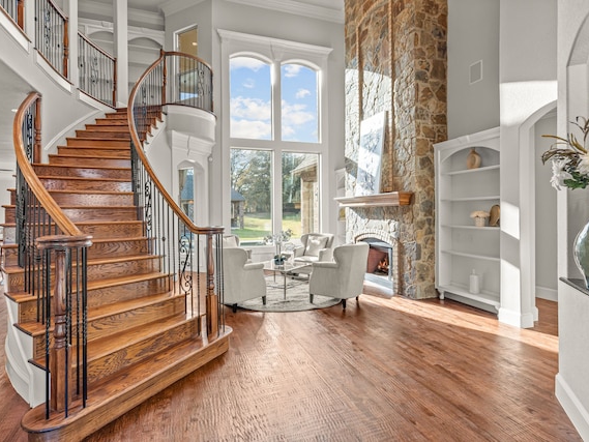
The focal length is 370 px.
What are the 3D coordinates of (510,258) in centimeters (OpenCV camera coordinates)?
(248, 43, 432)

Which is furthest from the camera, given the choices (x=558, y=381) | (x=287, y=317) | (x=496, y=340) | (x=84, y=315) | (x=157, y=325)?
(x=287, y=317)

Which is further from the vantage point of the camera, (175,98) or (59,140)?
(175,98)

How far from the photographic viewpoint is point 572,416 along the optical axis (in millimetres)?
2285

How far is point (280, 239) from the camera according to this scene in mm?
6476

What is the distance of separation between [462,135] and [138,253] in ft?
15.2

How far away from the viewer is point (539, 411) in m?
2.42

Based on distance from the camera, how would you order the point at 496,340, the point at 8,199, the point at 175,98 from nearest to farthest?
the point at 496,340 < the point at 175,98 < the point at 8,199

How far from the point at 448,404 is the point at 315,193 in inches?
285

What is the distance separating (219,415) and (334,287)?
292 cm

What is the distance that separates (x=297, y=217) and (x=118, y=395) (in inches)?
283

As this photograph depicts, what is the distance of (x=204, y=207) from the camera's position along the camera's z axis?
824 cm

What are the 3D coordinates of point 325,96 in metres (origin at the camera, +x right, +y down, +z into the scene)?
(0.79, -3.17, 9.49)

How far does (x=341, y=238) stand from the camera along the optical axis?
929cm

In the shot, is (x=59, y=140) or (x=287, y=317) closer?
(x=287, y=317)

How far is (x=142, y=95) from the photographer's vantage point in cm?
611

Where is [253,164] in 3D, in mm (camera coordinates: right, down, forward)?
(-996, -1364, 8843)

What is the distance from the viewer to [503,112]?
4340mm

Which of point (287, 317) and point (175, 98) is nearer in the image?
point (287, 317)

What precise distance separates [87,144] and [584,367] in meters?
6.04

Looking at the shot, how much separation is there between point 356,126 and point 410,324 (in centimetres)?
415

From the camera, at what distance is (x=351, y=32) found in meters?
7.38

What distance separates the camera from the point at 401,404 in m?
2.52
